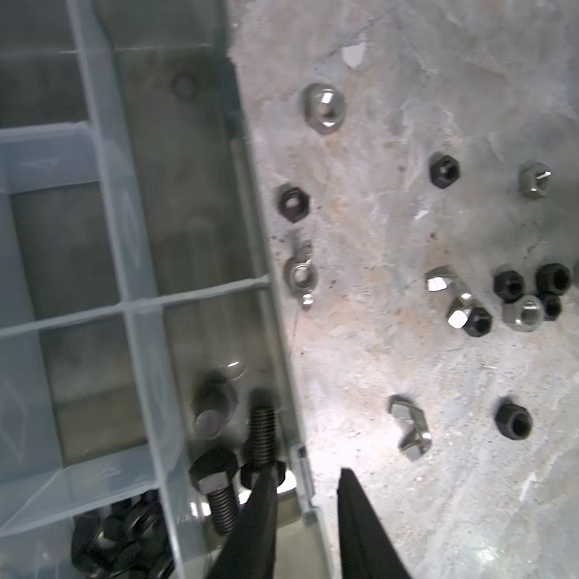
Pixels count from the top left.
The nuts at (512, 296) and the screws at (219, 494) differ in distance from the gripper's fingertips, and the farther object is the nuts.
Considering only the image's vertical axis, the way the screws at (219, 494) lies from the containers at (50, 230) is down.
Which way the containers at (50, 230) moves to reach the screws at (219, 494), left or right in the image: right.
